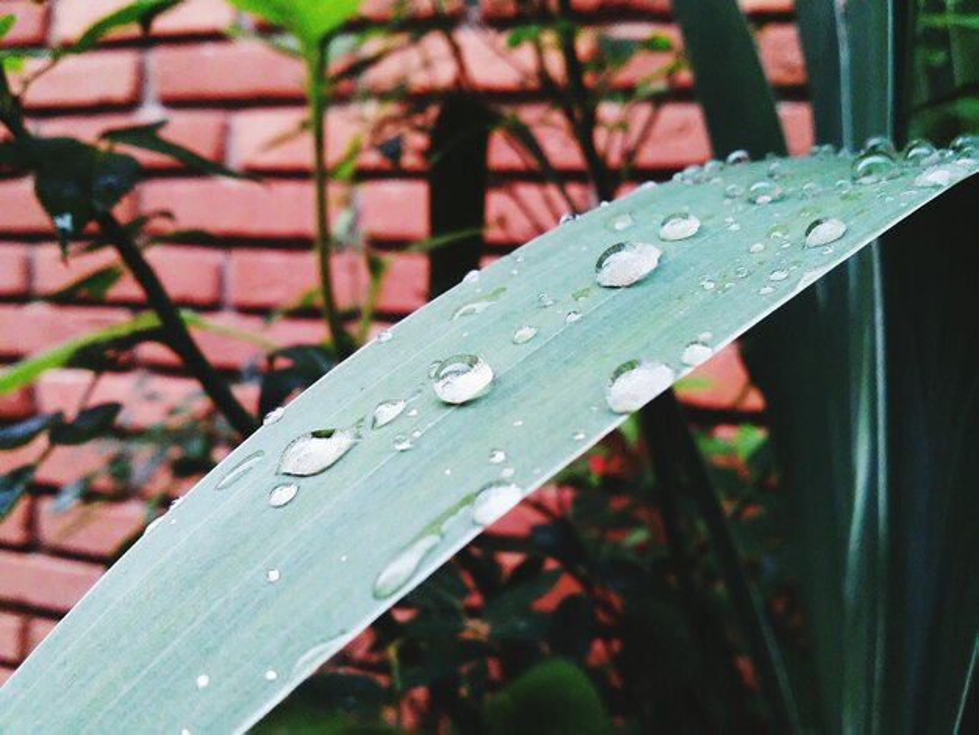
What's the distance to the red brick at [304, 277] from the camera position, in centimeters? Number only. 112
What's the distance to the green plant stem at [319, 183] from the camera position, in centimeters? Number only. 62
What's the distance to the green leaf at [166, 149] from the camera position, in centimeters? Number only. 55
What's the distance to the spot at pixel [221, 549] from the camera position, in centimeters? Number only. 31
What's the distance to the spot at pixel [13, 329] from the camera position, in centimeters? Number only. 127
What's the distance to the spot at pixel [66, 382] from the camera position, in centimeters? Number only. 122
